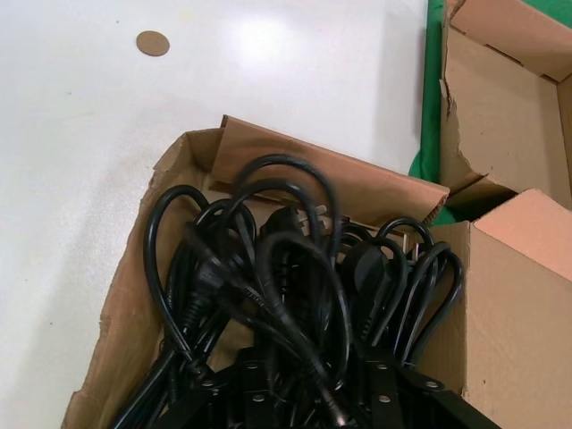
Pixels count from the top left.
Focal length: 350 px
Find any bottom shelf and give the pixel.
not found
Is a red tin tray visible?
no
